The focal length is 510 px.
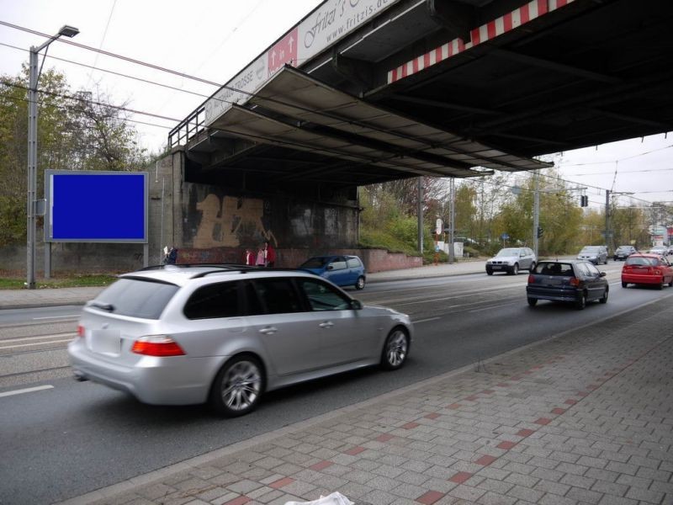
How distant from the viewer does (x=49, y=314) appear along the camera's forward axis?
13.3 m

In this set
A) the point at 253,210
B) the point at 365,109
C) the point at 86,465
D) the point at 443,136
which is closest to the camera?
the point at 86,465

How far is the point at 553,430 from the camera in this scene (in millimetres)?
4633

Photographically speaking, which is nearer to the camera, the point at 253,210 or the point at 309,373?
the point at 309,373

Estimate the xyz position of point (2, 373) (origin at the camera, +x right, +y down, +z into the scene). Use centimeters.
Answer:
(-445, 161, 686)

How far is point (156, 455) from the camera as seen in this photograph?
14.1 ft

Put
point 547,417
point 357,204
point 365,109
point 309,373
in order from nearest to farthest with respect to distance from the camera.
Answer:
point 547,417 < point 309,373 < point 365,109 < point 357,204

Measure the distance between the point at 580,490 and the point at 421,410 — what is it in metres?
1.95

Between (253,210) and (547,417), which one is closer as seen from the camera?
(547,417)

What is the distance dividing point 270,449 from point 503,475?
1863 millimetres

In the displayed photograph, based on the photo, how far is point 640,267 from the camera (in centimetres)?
2295

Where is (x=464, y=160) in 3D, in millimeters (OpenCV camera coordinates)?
(5167, -3710, 20734)

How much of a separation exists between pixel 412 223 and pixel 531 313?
3097 cm

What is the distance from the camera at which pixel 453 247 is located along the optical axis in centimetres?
4291

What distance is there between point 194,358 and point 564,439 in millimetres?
3404

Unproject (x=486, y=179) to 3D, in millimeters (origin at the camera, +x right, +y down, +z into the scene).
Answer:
(14703, -7125, 50406)

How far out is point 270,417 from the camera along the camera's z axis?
5332 mm

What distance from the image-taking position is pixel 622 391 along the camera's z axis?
5961 mm

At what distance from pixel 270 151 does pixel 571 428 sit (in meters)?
18.0

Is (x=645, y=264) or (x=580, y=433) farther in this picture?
(x=645, y=264)

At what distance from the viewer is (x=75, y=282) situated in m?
20.6

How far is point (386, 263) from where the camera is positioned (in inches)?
1426

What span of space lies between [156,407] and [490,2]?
27.3 ft
